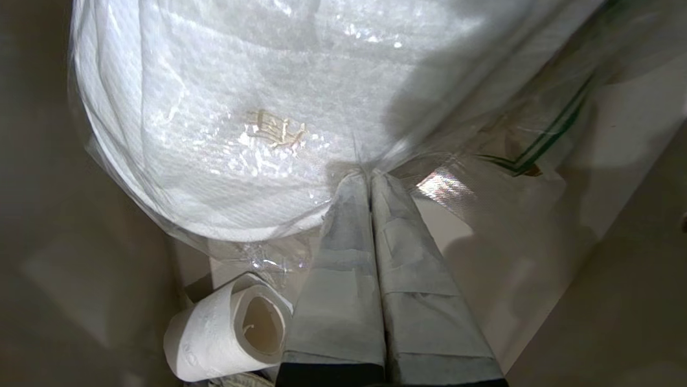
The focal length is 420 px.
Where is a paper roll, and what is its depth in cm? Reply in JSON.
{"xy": [225, 334], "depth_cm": 29.3}
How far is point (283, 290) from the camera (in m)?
0.33
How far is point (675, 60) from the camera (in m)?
0.15
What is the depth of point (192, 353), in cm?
32.1
